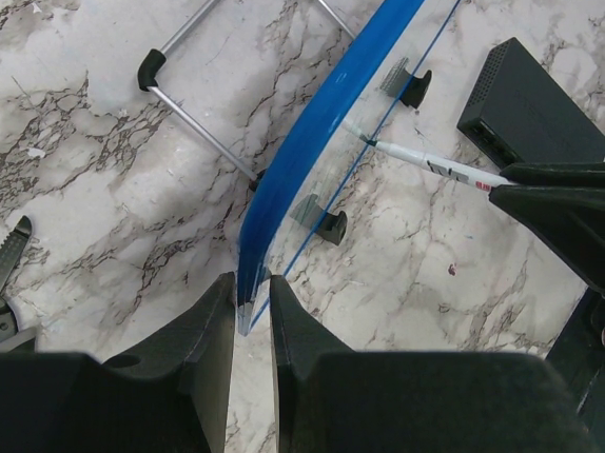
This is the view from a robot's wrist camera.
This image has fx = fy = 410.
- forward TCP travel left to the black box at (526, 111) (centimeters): 23.6
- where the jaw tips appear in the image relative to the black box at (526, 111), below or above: below
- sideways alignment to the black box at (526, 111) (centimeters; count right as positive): +23.5
